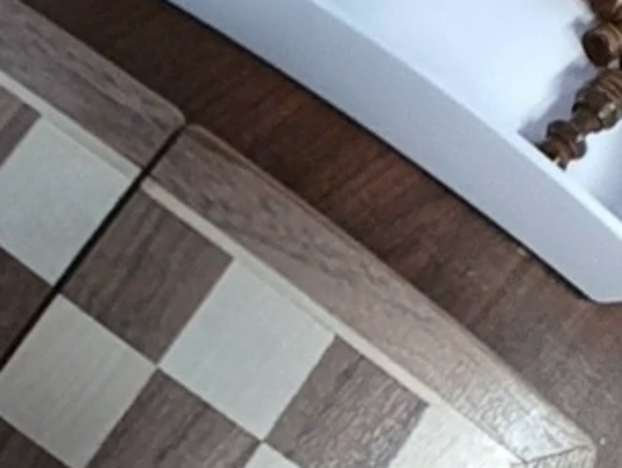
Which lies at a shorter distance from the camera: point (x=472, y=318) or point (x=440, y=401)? Point (x=440, y=401).
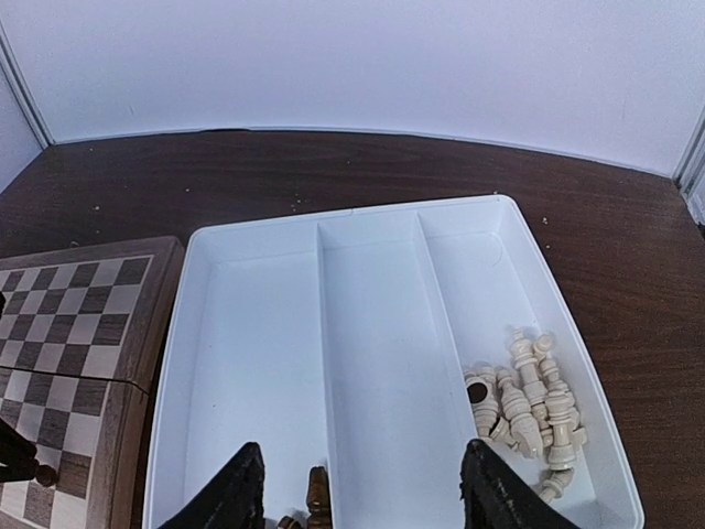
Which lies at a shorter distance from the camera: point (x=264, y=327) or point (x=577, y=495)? Point (x=577, y=495).
